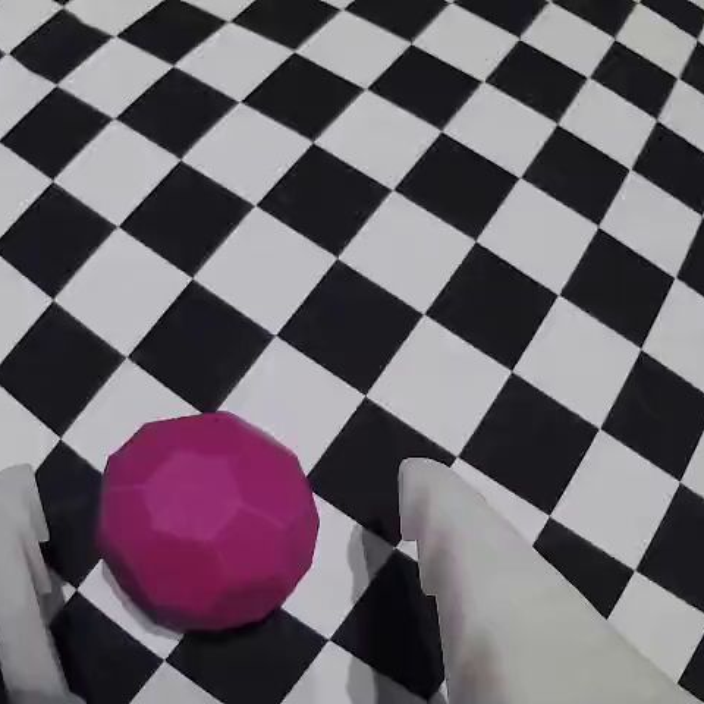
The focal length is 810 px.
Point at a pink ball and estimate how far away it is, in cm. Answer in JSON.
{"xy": [207, 517], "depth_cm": 10.4}
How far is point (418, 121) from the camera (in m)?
0.17
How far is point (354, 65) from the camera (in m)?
0.18
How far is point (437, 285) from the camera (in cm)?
15.5
